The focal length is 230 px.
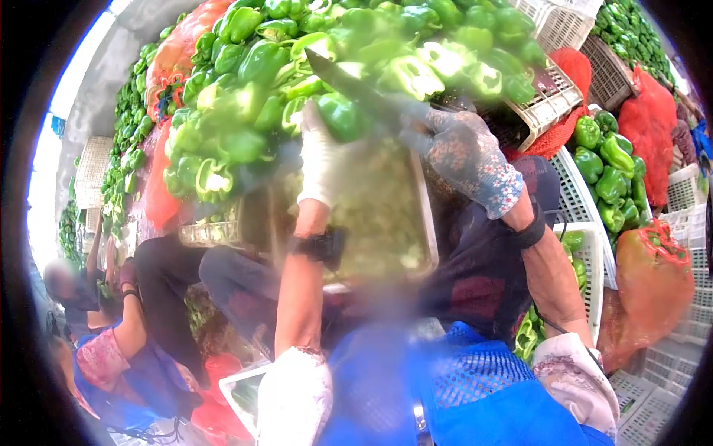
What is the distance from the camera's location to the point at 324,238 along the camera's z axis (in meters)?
0.299

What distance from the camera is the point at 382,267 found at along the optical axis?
0.526 meters

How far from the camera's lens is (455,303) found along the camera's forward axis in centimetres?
31.4

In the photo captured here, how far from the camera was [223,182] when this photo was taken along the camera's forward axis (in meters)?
0.384

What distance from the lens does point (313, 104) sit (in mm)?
311

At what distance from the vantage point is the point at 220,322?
2.646 feet

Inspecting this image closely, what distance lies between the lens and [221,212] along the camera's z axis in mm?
451

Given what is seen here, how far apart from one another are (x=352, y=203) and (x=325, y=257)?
0.271 m

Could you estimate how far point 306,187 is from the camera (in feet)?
0.971

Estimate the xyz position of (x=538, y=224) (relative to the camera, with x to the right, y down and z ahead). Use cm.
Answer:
(16.0, -0.6, 18.4)

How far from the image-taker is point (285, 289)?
276 millimetres

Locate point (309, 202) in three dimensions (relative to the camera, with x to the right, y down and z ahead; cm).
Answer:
(-8.8, -3.6, 29.0)

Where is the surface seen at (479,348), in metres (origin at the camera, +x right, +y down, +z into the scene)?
(0.164, 0.188, 0.303)

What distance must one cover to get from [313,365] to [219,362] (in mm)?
859

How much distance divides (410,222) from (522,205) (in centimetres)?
40.0
